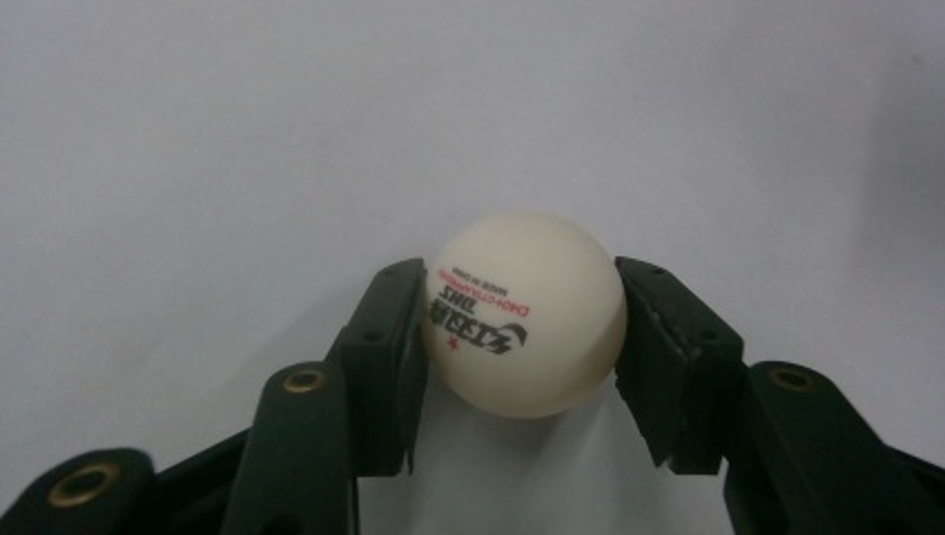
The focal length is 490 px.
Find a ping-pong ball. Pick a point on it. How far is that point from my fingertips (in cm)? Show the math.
Where the fingertips would meet: at (514, 299), depth ≈ 11.4 cm
Ping-pong ball: at (527, 304), depth ≈ 6.9 cm
Ahead = object depth - fingertip depth = 6.9 - 11.4 = -4.5 cm
Right of the fingertips ≈ -0.2 cm
Down from the fingertips ≈ -0.2 cm
Straight-line distance = √(ahead² + right² + down²) = √((-4.5)² + (-0.2)² + (-0.2)²) = 4.5 cm
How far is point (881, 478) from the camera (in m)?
0.05
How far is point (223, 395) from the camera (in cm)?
10.1
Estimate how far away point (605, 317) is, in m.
0.07
